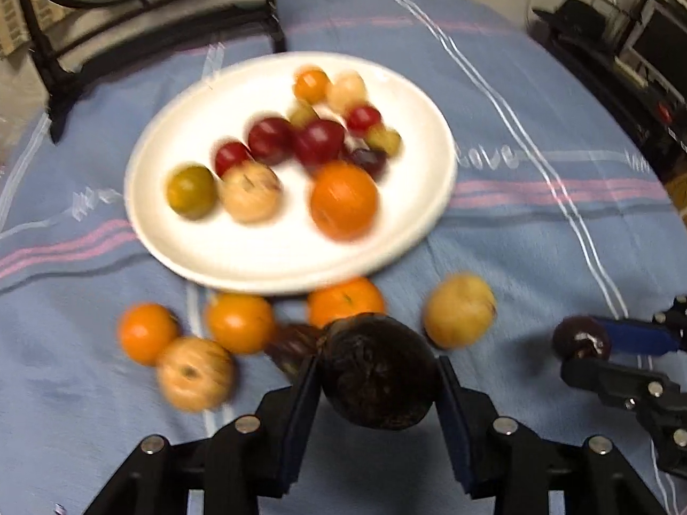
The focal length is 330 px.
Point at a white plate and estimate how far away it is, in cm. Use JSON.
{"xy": [281, 257], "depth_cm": 20.6}
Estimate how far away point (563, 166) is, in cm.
27.8
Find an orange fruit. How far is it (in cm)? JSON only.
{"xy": [148, 329], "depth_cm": 15.5}
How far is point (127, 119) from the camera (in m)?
0.258
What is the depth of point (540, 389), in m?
0.190
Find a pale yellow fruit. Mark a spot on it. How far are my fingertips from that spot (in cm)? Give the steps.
Where the fingertips would meet: pixel (374, 364), depth ~ 13.1 cm
Pale yellow fruit: pixel (459, 312), depth ~ 17.3 cm
Forward = object depth - fingertip depth = 17.3 - 13.1 = 4.2 cm
Right of the fingertips ~ 4.6 cm
Down from the fingertips ~ -1.6 cm
Distance = sqrt(forward**2 + right**2 + down**2) = sqrt(4.2**2 + 4.6**2 + (-1.6)**2) = 6.4 cm
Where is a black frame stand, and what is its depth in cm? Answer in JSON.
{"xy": [248, 23], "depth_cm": 32.5}
